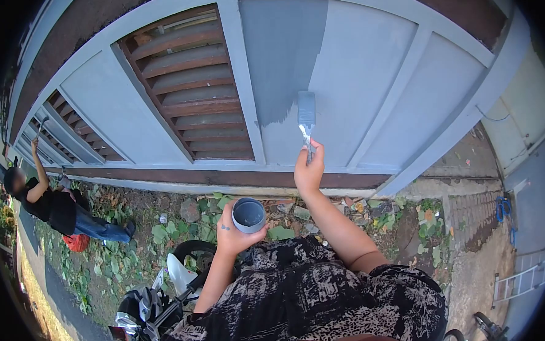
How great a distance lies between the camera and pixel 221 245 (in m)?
0.411

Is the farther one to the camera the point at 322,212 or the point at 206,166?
the point at 206,166

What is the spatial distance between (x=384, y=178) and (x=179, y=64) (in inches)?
49.78

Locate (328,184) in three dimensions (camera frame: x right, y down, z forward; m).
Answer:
(0.386, 0.097, 1.267)

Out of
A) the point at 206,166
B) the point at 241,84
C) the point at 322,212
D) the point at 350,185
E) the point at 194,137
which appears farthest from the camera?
the point at 350,185

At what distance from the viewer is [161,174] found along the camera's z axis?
49.00 inches

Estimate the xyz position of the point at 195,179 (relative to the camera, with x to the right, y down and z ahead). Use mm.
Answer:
(-550, 63, 1272)

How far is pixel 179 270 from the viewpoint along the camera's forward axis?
2.801 ft

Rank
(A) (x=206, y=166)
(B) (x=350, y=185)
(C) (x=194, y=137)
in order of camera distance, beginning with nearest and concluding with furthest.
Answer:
1. (C) (x=194, y=137)
2. (A) (x=206, y=166)
3. (B) (x=350, y=185)

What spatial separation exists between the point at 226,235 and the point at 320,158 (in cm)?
29.0

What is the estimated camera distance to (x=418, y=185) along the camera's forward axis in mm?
1451

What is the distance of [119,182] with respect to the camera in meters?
1.560

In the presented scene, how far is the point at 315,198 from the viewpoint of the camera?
44.2 cm

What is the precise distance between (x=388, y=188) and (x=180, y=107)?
134.4 centimetres

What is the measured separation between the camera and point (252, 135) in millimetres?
749

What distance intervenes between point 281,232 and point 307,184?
3.368ft

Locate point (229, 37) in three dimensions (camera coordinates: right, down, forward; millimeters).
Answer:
(-109, -326, 372)

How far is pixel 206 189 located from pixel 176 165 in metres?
0.416

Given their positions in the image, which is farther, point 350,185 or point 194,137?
point 350,185

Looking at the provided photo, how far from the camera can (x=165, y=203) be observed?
5.089 feet

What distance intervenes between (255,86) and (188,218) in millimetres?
1310

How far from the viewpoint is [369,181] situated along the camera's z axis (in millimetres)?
1165
